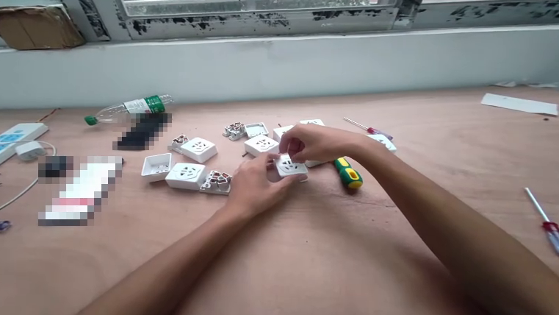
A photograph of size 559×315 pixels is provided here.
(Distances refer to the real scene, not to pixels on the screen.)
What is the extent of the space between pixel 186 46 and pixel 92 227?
0.556m

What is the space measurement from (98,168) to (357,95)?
71.4 centimetres

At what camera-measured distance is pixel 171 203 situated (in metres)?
0.380

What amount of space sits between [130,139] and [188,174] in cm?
25.5

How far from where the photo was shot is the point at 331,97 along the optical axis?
701 millimetres

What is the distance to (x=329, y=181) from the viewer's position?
42.4 cm

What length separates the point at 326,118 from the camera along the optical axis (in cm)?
58.3

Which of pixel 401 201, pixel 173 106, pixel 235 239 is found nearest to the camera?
pixel 401 201

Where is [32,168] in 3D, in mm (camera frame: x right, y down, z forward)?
(-504, 33, 422)

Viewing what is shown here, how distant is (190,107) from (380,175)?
0.567 m

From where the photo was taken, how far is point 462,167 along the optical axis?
460 millimetres

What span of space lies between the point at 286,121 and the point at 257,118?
0.079 m

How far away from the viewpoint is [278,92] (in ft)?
2.220

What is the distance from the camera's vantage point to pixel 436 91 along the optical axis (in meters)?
0.732

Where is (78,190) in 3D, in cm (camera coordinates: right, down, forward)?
(-35.4, 7.9, 38.3)

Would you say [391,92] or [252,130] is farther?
[391,92]

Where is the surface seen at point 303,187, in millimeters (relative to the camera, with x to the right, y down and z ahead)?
(36, 61, 407)

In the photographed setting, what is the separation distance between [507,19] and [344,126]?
2.249 feet

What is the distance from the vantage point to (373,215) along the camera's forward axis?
0.377 m

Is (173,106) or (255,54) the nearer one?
(255,54)

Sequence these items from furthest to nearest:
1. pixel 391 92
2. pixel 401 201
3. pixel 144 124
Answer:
pixel 391 92 → pixel 144 124 → pixel 401 201

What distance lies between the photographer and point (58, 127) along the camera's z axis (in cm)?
54.6

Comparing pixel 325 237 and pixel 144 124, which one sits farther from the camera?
pixel 144 124
